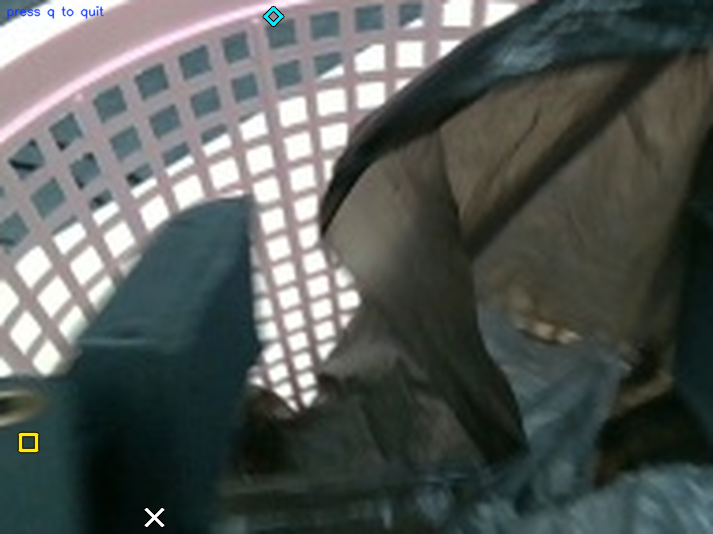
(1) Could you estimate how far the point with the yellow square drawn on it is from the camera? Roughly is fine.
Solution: Roughly 6 centimetres from the viewpoint.
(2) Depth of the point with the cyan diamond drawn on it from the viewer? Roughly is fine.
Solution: It's about 20 centimetres away.
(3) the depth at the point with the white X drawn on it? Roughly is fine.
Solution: I'd estimate 8 centimetres.
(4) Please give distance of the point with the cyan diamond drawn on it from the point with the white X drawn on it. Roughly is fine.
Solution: The distance is about 15 centimetres.
